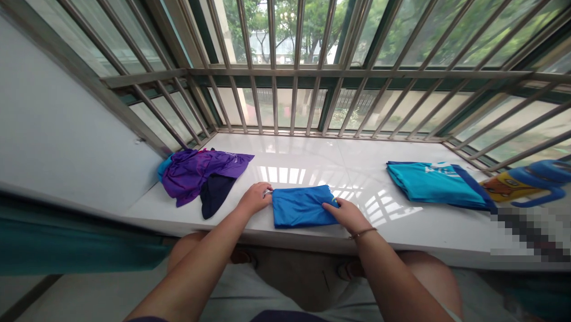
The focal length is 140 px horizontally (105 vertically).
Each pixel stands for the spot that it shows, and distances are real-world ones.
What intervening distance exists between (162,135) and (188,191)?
99.1 centimetres

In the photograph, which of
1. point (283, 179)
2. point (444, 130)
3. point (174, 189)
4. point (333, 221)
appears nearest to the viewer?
point (333, 221)

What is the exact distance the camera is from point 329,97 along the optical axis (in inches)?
28.64

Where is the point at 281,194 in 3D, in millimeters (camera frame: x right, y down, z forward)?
(-15, 164, 533)

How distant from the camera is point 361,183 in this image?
117.0 cm

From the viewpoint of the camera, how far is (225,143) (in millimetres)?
1031

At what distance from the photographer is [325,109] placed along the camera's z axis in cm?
77.6

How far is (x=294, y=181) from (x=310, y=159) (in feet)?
1.492

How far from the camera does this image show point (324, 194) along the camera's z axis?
499 millimetres

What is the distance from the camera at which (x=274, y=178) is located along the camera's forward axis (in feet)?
4.958

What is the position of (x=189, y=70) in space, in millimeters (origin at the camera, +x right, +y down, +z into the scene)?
(-423, -525, 592)

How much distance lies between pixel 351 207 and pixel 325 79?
724 mm

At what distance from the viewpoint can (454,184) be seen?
0.518 metres

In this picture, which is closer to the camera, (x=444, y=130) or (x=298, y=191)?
(x=298, y=191)

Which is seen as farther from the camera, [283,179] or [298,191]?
[283,179]

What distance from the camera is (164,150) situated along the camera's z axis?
57.9 centimetres

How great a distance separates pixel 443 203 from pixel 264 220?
0.660m

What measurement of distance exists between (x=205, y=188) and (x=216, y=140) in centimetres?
61.6

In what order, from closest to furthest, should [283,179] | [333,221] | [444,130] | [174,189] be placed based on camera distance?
[333,221] → [174,189] → [444,130] → [283,179]

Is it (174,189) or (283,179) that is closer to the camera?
(174,189)

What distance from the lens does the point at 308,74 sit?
1.944 feet

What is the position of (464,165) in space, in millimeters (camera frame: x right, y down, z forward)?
(896, 31, 716)

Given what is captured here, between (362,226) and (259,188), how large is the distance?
32.6 centimetres
